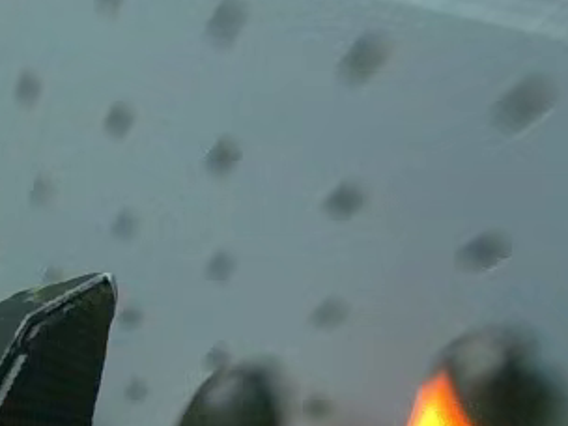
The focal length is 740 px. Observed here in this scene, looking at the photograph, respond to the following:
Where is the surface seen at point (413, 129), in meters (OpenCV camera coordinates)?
(0.021, -0.013, 0.117)

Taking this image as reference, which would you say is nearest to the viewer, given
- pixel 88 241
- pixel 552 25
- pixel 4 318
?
pixel 4 318

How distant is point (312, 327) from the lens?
14.3 centimetres

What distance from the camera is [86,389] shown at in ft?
0.288

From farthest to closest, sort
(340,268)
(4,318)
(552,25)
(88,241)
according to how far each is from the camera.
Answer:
(88,241), (340,268), (552,25), (4,318)

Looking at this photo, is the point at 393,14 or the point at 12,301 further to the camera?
the point at 393,14

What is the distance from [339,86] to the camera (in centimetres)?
12.0

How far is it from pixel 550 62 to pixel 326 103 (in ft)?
0.118

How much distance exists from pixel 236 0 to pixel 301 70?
0.61 inches

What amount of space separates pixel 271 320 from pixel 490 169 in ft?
0.181

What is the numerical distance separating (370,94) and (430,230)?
0.025 m

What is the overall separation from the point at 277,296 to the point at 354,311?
0.053ft

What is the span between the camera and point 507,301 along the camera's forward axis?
12.2cm

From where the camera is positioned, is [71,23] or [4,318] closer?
[4,318]

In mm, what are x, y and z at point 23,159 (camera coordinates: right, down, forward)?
(-58, -12, 165)

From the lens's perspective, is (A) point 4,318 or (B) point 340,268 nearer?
(A) point 4,318

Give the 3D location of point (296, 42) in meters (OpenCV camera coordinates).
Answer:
(0.002, -0.027, 0.120)

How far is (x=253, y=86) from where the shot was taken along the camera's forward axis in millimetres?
127

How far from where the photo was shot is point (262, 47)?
0.404ft

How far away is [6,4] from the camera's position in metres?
0.146

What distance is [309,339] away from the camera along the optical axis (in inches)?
5.67

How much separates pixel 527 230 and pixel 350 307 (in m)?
0.037

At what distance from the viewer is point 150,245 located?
15.6 centimetres
